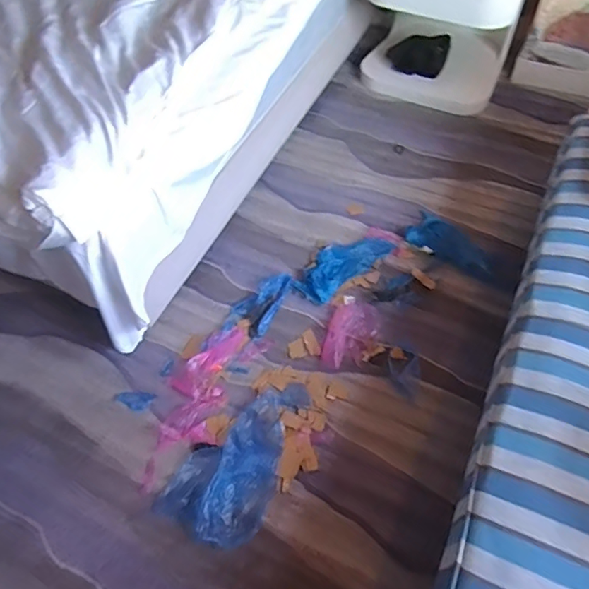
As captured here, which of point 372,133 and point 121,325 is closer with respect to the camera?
point 121,325

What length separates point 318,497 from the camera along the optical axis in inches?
48.32

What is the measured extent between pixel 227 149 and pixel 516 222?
3.265ft

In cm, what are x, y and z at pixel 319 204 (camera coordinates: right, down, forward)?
(9.0, -32.3, 176.7)

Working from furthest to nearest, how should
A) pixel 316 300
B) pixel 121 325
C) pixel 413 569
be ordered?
1. pixel 316 300
2. pixel 121 325
3. pixel 413 569

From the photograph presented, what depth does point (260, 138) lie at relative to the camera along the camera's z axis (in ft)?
5.52

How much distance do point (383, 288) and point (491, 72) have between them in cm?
113.0

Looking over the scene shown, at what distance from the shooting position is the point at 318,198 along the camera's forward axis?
177.8 centimetres

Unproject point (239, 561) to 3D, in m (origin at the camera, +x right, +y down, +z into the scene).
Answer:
(-0.130, 0.626, 1.159)

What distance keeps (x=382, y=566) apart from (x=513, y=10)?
71.10 inches

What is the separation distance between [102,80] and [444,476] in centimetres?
136.3

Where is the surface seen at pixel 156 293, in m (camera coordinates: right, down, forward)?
(-0.386, -0.003, 1.379)

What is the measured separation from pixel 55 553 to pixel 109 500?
16.6 centimetres

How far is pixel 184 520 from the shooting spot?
1.20 m

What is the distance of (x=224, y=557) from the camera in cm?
116.0

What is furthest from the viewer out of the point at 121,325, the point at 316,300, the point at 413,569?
the point at 316,300

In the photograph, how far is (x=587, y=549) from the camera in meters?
0.79

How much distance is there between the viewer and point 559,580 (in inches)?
31.33

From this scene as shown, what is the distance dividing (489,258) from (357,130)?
753mm

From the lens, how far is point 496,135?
77.22 inches

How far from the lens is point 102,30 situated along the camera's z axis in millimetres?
1486

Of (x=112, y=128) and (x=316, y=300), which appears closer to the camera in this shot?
(x=112, y=128)

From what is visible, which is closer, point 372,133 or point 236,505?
point 236,505
